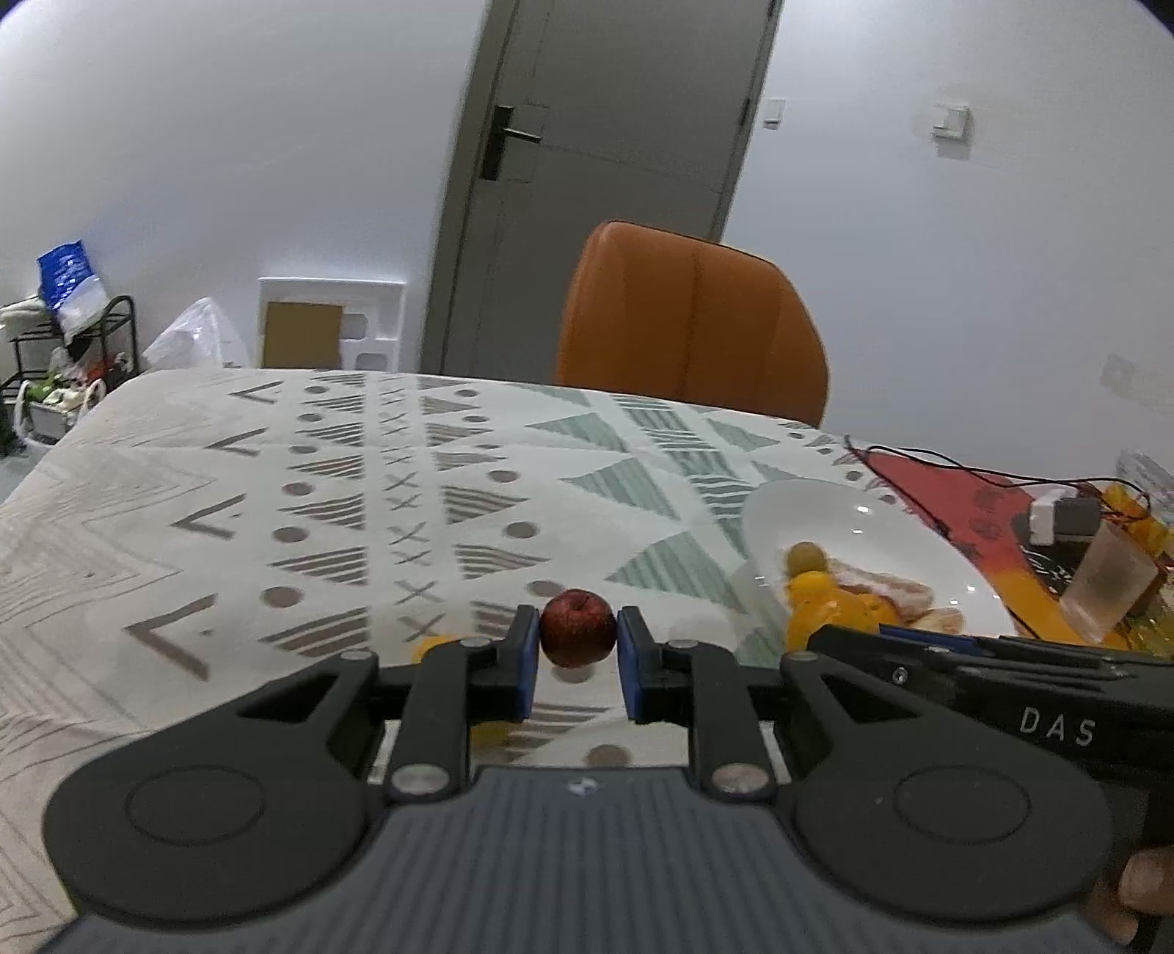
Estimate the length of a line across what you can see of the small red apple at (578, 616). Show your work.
Physical size ~ 2.1 cm
Edges: (578, 588), (578, 668)
Size in pixels = 668 - 588 = 80 px
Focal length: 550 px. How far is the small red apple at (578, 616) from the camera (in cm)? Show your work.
Distance = focal length * physical size / size in pixels = 550 * 2.1 / 80 = 14.4 cm
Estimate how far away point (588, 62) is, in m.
1.229
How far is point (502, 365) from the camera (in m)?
1.694
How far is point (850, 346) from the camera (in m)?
1.136
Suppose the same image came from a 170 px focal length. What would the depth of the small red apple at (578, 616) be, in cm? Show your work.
Distance = focal length * physical size / size in pixels = 170 * 2.1 / 80 = 4.5 cm
